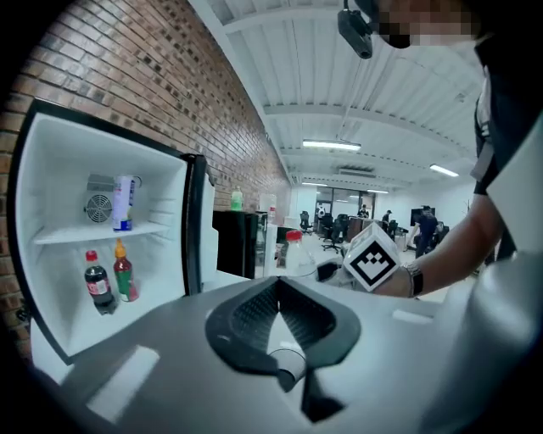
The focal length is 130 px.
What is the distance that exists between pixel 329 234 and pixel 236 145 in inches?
135.25

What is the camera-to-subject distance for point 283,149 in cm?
348.6

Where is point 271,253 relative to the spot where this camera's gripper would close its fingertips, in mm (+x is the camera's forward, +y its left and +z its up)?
(1693, 53, -506)

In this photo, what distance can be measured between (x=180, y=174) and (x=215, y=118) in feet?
2.840

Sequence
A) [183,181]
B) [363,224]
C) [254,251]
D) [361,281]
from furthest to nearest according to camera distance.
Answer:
[363,224] > [254,251] > [183,181] > [361,281]

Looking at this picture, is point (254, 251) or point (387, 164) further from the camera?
point (387, 164)

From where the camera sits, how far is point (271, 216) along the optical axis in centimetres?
184.5

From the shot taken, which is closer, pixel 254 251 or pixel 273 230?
pixel 254 251

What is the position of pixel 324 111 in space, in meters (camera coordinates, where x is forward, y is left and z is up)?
(1.660, -0.799, 1.672)

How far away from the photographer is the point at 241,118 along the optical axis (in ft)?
3.901

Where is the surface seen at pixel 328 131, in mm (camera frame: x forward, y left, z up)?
(2378, -1167, 1805)

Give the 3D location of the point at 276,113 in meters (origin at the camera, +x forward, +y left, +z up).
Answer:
(1.843, -0.019, 1.732)

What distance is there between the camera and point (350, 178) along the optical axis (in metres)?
4.194

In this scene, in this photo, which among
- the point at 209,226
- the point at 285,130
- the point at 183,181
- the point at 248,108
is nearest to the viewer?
the point at 183,181

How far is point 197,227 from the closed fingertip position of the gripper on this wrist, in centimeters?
32.6

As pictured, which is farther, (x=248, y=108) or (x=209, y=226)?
(x=248, y=108)

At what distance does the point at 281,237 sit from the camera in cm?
301.6

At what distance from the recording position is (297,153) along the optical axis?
341.5cm

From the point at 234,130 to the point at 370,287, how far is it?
1.479 meters

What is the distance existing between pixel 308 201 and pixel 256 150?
136.75 inches

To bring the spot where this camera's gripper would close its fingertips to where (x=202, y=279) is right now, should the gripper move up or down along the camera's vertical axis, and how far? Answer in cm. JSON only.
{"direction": "down", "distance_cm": 16.7}

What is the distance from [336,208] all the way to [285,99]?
4036 millimetres

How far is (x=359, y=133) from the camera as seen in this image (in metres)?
2.165

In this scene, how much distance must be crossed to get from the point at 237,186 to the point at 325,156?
115.68 inches

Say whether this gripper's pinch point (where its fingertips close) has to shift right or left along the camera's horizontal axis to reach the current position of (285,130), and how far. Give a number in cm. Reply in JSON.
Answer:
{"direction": "right", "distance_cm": 23.0}

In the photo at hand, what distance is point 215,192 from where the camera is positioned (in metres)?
1.029

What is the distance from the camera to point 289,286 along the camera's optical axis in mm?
90
